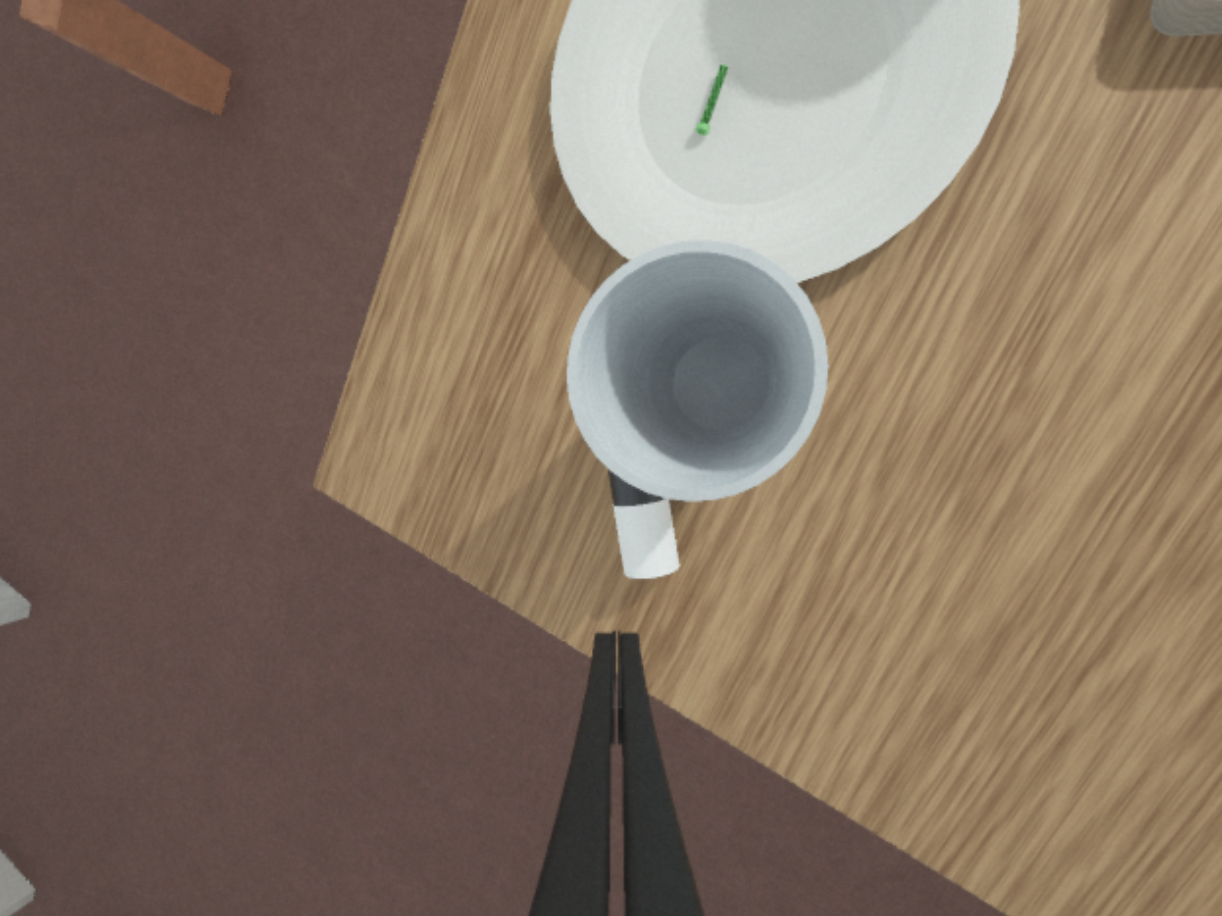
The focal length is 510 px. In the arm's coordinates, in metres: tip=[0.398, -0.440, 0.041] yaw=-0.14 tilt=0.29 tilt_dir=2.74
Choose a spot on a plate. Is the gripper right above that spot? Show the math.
Plate: pixel (811, 81)
Spot straight below the gripper: (674, 550)
Error right in the image ≈ 0.054 m
Error up in the image ≈ 0.202 m
Image right, in the arm's axes = (cos(yaw), sin(yaw)) = (cos(-0.14), sin(-0.14)) = (0.990, -0.140)
Image up, in the arm's axes = (-sin(yaw), cos(yaw)) = (0.140, 0.990)
Move = error right × image right + error up × image up = 0.054 × (0.990, -0.140) + 0.202 × (0.140, 0.990) = (0.082, 0.192) m
Target = tip + move = (0.398, -0.440) + (0.082, 0.192) = (0.480, -0.248) m
Length of the move = √(0.082² + 0.192²) = 0.209 m
Lined up (within 0.02 m)? 0.209 ≥ 0.02, so no
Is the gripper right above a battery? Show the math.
Battery: pixel (644, 530)
Spot straight below the gripper: (674, 550)
Error right in the image ≈ -0.012 m
Error up in the image ≈ 0.010 m
Image right, in the arm's axes = (cos(yaw), sin(yaw)) = (cos(-0.14), sin(-0.14)) = (0.990, -0.140)
Image up, in the arm's axes = (-sin(yaw), cos(yaw)) = (0.140, 0.990)
Move = error right × image right + error up × image up = -0.012 × (0.990, -0.140) + 0.010 × (0.140, 0.990) = (-0.010, 0.012) m
Target = tip + move = (0.398, -0.440) + (-0.010, 0.012) = (0.388, -0.428) m
Length of the move = √((-0.010)² + 0.012²) = 0.016 m
Lined up (within 0.02 m)? 0.016 < 0.02, so yes
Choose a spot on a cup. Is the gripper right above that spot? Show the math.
Cup: pixel (697, 369)
Spot straight below the gripper: (674, 550)
Error right in the image ≈ 0.009 m
Error up in the image ≈ 0.083 m
Image right, in the arm's axes = (cos(yaw), sin(yaw)) = (cos(-0.14), sin(-0.14)) = (0.990, -0.140)
Image up, in the arm's axes = (-sin(yaw), cos(yaw)) = (0.140, 0.990)
Move = error right × image right + error up × image up = 0.009 × (0.990, -0.140) + 0.083 × (0.140, 0.990) = (0.021, 0.081) m
Target = tip + move = (0.398, -0.440) + (0.021, 0.081) = (0.419, -0.359) m
Length of the move = √(0.021² + 0.081²) = 0.084 m
Lined up (within 0.02 m)? 0.084 ≥ 0.02, so no
